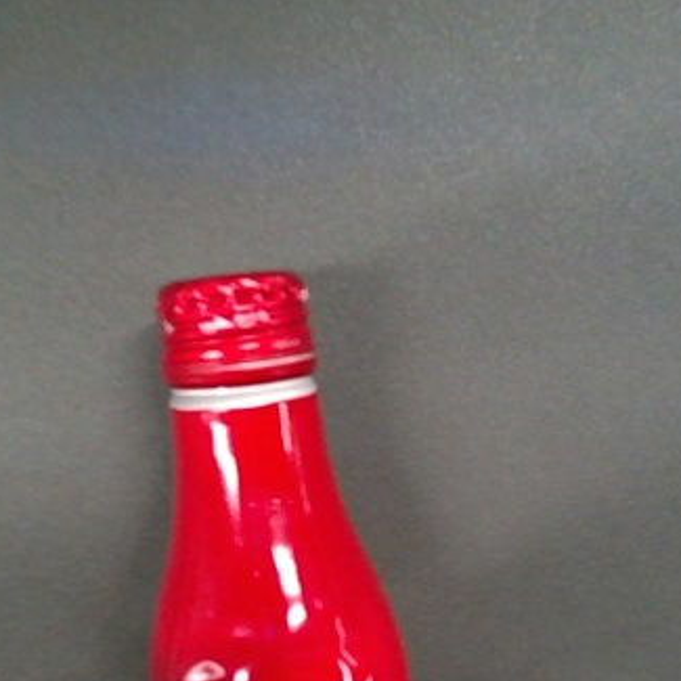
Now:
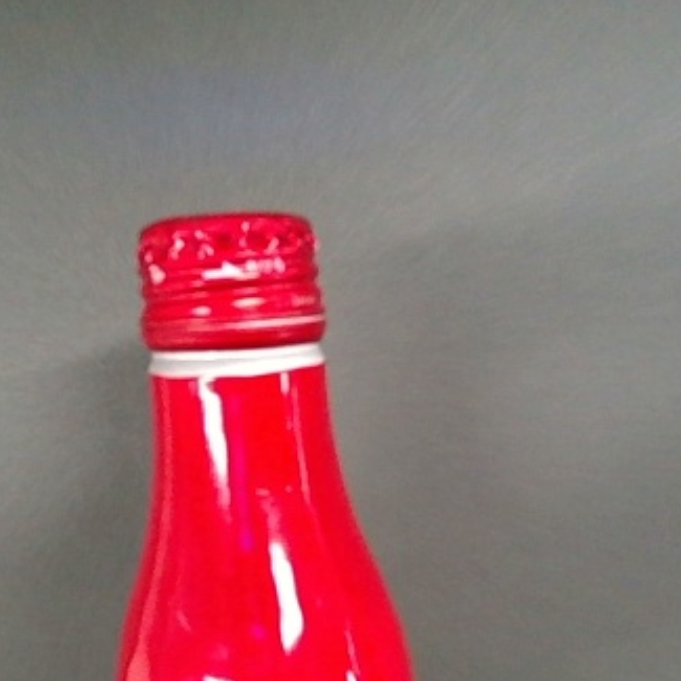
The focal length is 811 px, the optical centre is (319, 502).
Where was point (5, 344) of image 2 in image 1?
[5, 364]
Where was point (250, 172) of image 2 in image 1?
[275, 149]
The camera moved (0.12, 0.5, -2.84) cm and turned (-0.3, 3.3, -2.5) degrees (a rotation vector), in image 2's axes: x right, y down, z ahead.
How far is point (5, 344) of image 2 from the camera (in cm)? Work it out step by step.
Match in image 1: (5, 364)
Lens distortion: small
With the camera's turn undone = (5, 364) rotated by (0.3, -3.3, 2.5) degrees = (-44, 341)
Disparity in x = -44 − 5 = -49 px
Pixels from centre = -44 − 319 = -363 px
Depth = (focal length × move right − pixels from centre × move ahead) ÷ disparity = (811 × 0.12 − (-363) × (-2.84)) ÷ (-49) = (97.32 − 1030.92) ÷ (-49) = -933.6 ÷ (-49) = 19.1 cm
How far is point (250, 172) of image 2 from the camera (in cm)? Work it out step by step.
Match in image 1: (275, 149)
Lens distortion: small
With the camera's turn undone = (275, 149) rotated by (0.3, -3.3, 2.5) degrees = (243, 140)
Disparity in y = 140 − 172 = -32 px
Pixels from centre = 140 − 502 = -362 px
Depth = (focal length × move down − pixels from centre × move ahead) ÷ disparity = (811 × 0.5 − (-362) × (-2.84)) ÷ (-32) = (405.5 − 1028.08) ÷ (-32) = -622.58 ÷ (-32) = 19.5 cm
